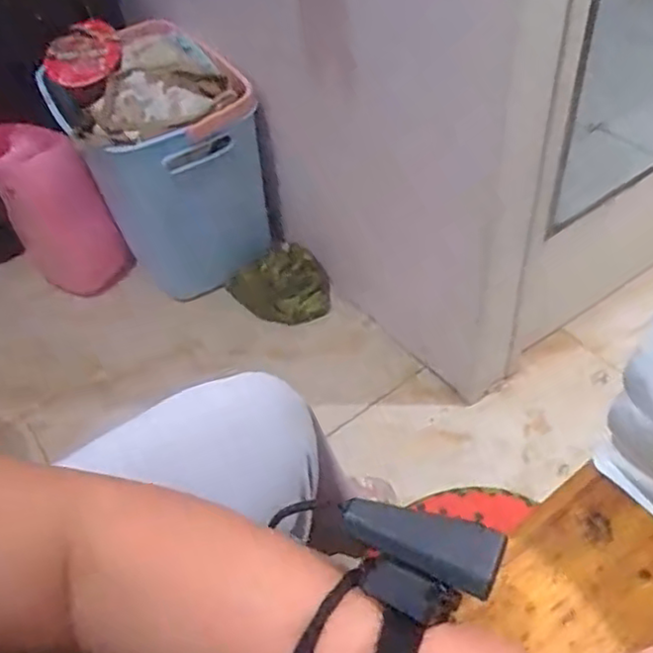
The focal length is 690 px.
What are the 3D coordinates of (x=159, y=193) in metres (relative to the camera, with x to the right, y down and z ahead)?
(-0.265, -0.212, 1.092)

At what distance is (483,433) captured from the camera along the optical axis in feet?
3.445

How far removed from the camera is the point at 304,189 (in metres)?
1.182

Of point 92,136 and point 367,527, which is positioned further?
point 92,136

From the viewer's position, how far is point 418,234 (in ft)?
4.318

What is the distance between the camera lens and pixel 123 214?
3.746ft

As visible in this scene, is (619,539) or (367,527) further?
(619,539)

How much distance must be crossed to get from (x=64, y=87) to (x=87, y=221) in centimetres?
22.1

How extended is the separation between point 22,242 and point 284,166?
0.521 m

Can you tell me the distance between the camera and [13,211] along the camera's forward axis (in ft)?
3.890

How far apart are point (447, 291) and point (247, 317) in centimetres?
43.3

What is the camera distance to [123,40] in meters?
1.117

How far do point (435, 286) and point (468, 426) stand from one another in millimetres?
399

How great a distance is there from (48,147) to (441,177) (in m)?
0.651

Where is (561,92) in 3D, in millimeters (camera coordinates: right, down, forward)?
(252, -251, 737)

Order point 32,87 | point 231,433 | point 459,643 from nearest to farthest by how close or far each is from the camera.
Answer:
1. point 459,643
2. point 231,433
3. point 32,87

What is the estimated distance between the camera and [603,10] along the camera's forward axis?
111.9cm

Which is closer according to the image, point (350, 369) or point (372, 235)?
point (350, 369)

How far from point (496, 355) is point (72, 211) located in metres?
0.735

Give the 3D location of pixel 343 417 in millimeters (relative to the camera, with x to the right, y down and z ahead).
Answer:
(27, 141, 1070)

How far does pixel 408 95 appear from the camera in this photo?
3.450 feet

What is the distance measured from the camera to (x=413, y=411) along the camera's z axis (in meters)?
1.070

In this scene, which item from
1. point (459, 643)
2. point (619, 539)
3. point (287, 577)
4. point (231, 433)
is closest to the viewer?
point (459, 643)
